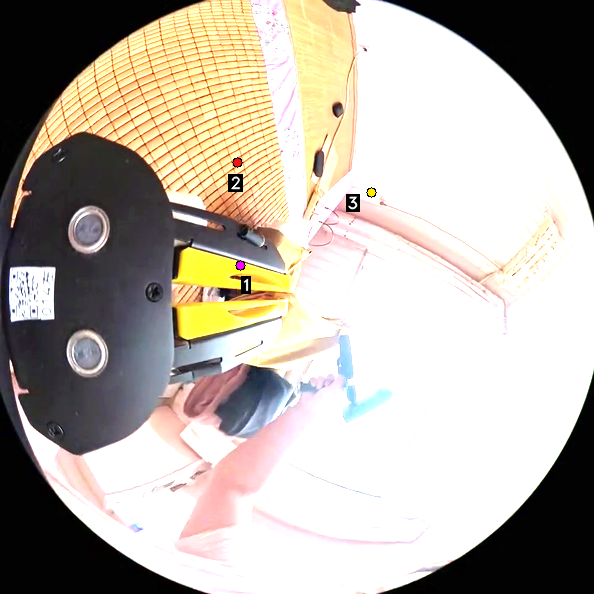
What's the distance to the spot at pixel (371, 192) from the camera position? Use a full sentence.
In this image, the depth of the spot at pixel (371, 192) is roughly 144.9 cm.
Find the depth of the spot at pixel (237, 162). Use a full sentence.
The photo places the spot at pixel (237, 162) at a depth of 46.8 cm.
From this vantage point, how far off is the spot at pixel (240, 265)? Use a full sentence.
In camera coordinates, the spot at pixel (240, 265) has a depth of 8.2 cm.
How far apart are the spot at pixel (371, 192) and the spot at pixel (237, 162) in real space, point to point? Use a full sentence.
The Euclidean distance from the spot at pixel (371, 192) to the spot at pixel (237, 162) measures 152.0 cm.
